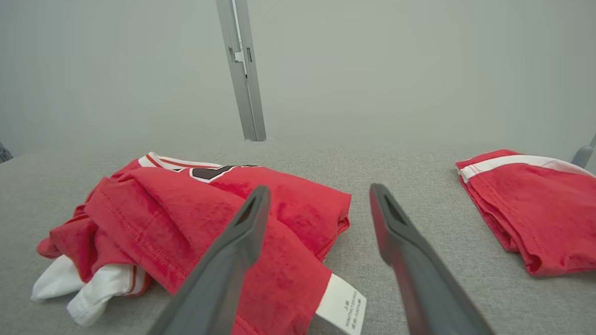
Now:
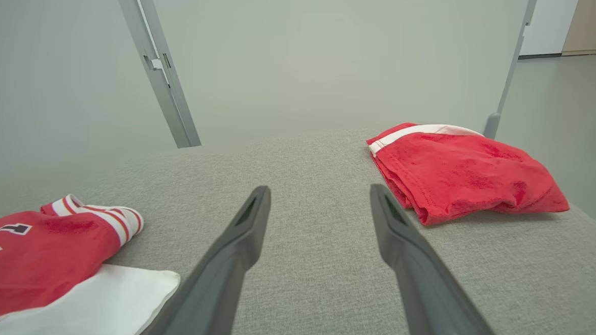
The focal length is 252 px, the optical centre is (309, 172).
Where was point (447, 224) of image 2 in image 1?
[557, 277]
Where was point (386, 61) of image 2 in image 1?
[472, 75]
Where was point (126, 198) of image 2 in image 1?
hidden
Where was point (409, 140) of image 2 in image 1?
[513, 171]
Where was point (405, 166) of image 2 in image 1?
[506, 201]
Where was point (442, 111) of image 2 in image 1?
[527, 137]
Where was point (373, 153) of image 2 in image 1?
[465, 178]
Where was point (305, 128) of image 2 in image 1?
[370, 135]
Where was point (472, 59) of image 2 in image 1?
[573, 83]
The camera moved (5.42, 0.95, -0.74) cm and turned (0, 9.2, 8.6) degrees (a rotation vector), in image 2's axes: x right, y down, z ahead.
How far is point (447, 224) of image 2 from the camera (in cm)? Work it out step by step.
Same point in image 1: (557, 277)
Lens distortion: too large to triangulate
Depth: about 25.0 cm
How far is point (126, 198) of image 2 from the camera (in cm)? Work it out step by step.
Same point in image 1: hidden, so can't triangulate
Depth: about 32.3 cm
